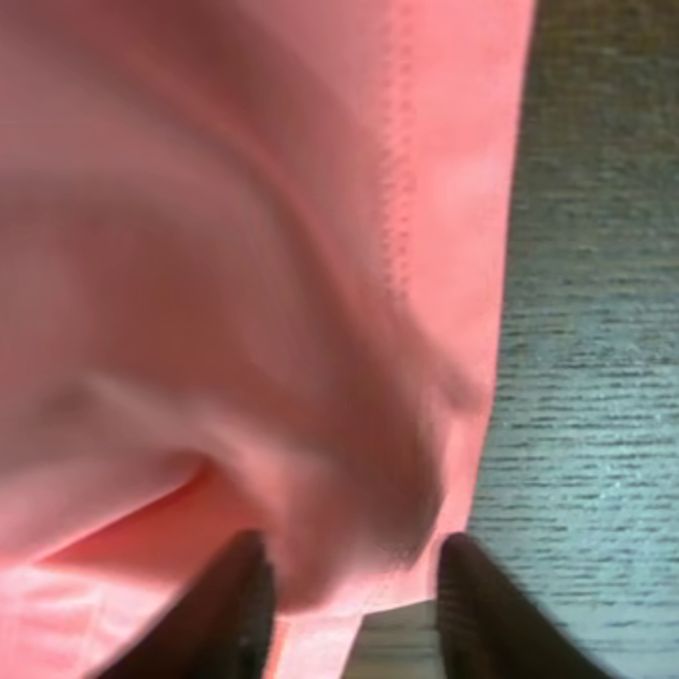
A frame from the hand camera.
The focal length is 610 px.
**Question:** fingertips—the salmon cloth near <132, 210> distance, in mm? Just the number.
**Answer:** 63

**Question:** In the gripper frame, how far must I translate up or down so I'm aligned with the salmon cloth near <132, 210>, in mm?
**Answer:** up by 50

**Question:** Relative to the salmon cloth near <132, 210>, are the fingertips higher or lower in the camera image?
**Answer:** lower

